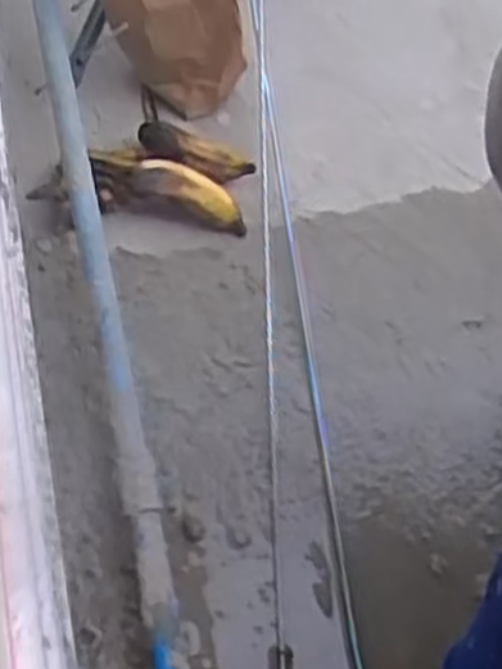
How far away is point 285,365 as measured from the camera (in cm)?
78.5

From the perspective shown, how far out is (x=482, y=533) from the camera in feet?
2.408

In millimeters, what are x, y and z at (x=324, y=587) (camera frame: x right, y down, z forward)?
(48, 169, 706)

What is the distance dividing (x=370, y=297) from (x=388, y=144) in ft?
0.524

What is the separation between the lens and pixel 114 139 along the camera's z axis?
34.10 inches

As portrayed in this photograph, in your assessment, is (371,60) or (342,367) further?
(371,60)

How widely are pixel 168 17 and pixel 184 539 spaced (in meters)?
0.400

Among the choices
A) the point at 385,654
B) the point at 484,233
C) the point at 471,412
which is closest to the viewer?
the point at 385,654

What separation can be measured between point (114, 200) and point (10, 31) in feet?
0.624

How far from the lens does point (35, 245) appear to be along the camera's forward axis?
0.811 meters

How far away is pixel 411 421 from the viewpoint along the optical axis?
0.771 m

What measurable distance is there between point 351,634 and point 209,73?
1.527ft

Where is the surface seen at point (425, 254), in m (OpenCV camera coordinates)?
(0.143, -0.066, 0.857)

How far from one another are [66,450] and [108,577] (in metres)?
0.094

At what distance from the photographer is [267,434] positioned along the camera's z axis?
0.755 meters

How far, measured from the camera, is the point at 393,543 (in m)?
0.725

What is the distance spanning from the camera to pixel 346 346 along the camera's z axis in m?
0.802

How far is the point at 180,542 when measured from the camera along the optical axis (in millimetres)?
711

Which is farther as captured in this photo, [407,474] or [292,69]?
[292,69]

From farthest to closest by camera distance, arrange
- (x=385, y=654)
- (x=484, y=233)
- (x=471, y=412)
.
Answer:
1. (x=484, y=233)
2. (x=471, y=412)
3. (x=385, y=654)

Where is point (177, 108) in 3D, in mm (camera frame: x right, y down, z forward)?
(-64, -198, 890)

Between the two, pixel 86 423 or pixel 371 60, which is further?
pixel 371 60

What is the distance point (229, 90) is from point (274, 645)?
18.12 inches
